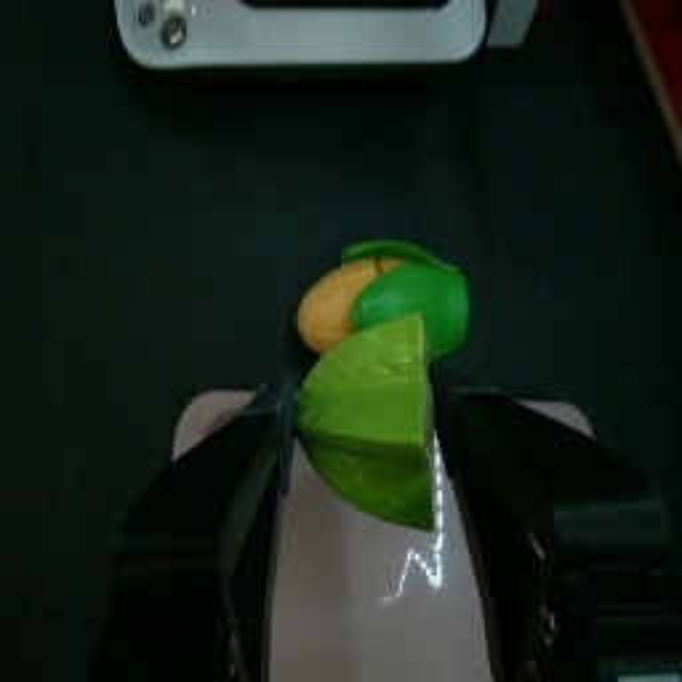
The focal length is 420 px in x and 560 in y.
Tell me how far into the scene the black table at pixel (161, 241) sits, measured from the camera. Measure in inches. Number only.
7.9
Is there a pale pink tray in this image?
yes
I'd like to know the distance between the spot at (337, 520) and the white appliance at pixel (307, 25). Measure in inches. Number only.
6.7
